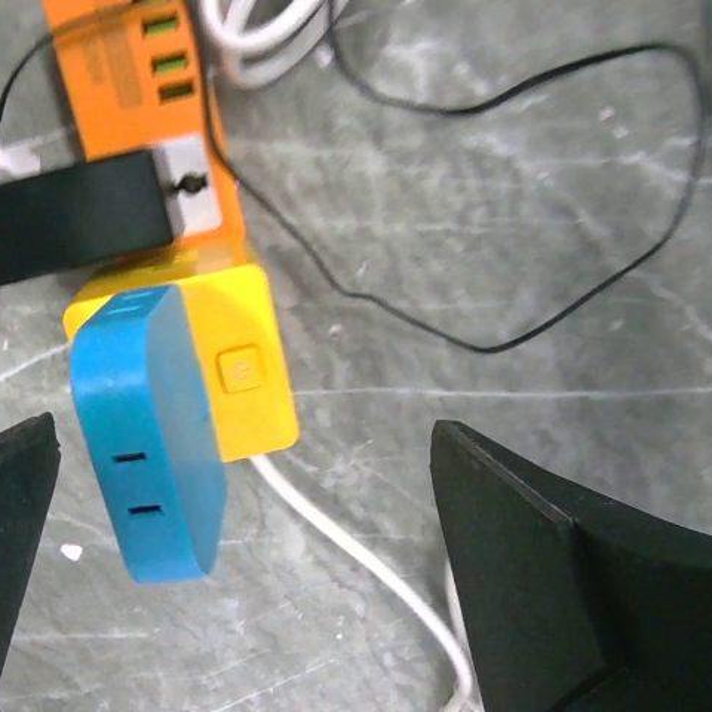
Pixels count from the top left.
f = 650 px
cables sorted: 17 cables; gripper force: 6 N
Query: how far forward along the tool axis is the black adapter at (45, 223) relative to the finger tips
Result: About 69 mm.
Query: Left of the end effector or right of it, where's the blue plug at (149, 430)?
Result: The answer is left.
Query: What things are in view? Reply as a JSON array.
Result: ["orange and yellow power strip", "blue block with two slots", "black adapter", "black cable", "white cable", "black gripper fingers", "grey marbled surface"]
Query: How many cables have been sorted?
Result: 17 cables
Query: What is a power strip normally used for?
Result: It is used to power several electrical devices from one wall outlet.
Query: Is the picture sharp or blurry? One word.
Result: Blurry
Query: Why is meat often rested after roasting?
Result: Resting lets the juices settle back into the meat so it stays moist when cut.
